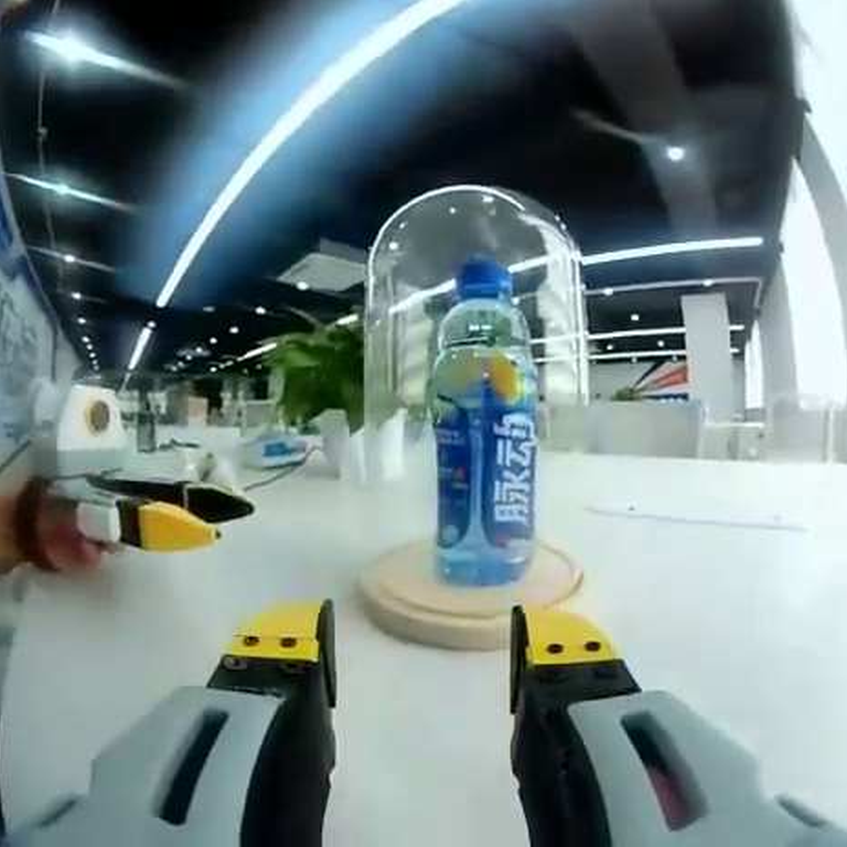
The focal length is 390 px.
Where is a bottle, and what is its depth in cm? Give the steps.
Position in the image: (483, 370)
Opposite edges: (434, 421), (535, 421)
Apparent size = 535 - 434 = 101 px
Real size: about 6.2 cm
Depth = focal length * real size / apparent size = 390 * 6.2 / 101 = 23.9 cm
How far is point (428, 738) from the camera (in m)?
0.111
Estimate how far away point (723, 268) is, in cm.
345.2
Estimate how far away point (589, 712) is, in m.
0.052
